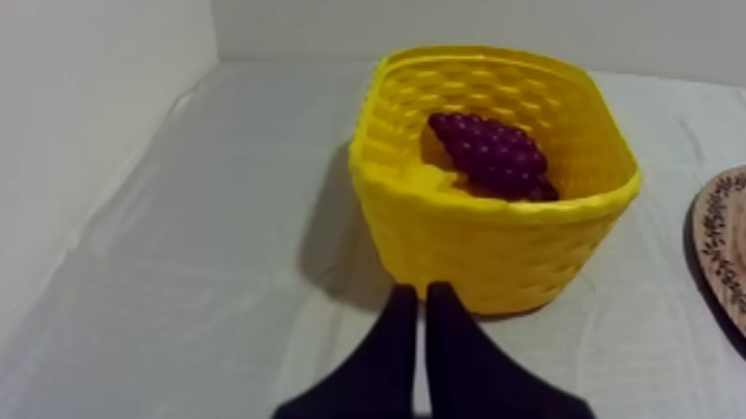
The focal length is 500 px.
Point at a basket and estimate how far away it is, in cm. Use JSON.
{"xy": [507, 248], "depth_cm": 27.3}
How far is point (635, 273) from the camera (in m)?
0.354
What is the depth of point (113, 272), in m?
0.373
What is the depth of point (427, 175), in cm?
45.6
